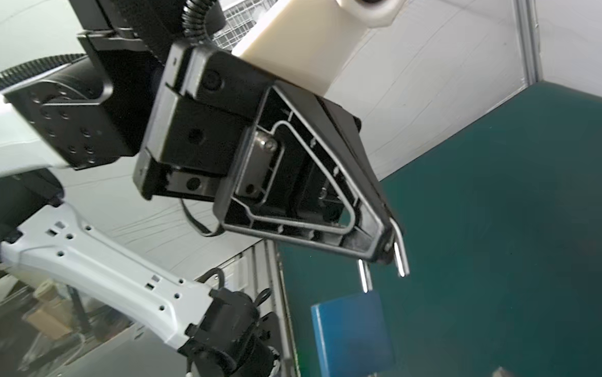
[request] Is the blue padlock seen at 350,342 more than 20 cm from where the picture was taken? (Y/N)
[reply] N
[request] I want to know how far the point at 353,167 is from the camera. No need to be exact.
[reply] 13 cm
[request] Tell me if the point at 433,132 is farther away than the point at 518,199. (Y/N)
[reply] Y
